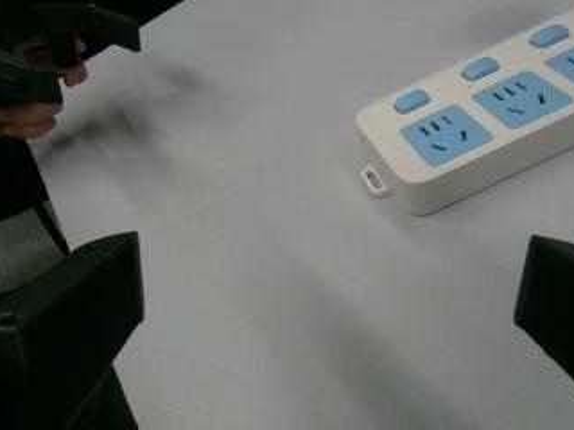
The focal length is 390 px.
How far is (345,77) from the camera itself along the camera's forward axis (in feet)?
0.99

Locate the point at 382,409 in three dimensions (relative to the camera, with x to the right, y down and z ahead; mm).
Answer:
(40, 81, 161)

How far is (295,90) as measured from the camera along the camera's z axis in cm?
31.5

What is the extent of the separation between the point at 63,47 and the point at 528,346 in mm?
382

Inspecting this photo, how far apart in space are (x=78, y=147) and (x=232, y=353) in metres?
0.29

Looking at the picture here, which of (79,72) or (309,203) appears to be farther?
(79,72)

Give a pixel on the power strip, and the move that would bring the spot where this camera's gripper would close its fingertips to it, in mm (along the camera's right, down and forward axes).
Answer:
(521,99), offset (108, -66, 81)

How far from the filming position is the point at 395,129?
0.21m

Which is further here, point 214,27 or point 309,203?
point 214,27

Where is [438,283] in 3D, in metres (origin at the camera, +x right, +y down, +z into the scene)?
(0.072, 0.033, 0.184)

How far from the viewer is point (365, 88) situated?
286 mm

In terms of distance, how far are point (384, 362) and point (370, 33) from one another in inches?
10.62

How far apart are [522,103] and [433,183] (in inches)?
2.44

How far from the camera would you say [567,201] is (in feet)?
0.61

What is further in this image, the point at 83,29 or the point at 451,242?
the point at 83,29

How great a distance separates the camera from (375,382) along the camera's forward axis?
0.550ft

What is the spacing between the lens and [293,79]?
32.3 centimetres

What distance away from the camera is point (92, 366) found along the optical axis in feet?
0.24
